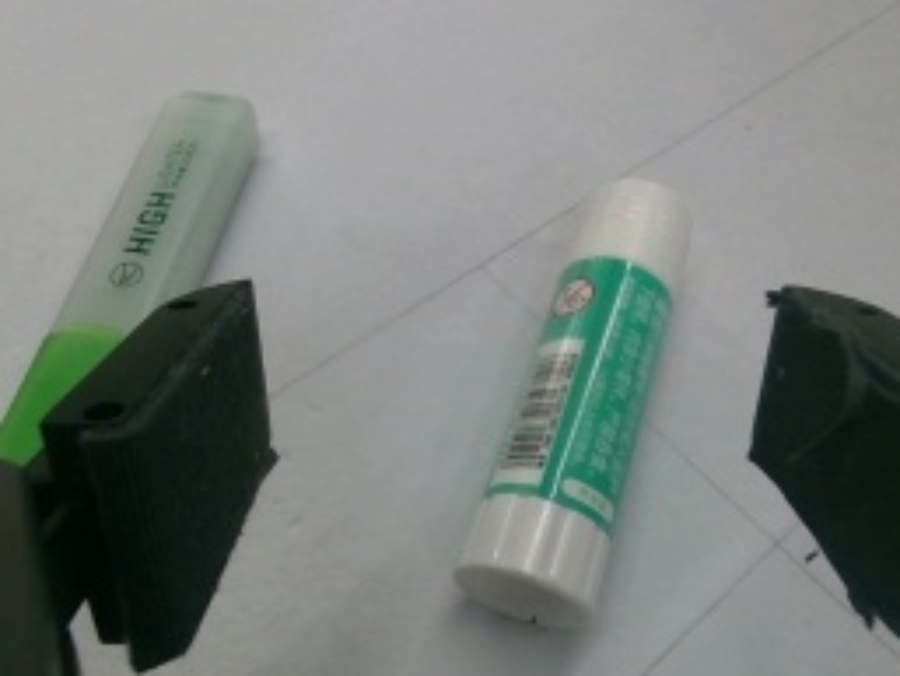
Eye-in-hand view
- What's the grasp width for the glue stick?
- 21 millimetres
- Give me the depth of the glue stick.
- 138 millimetres
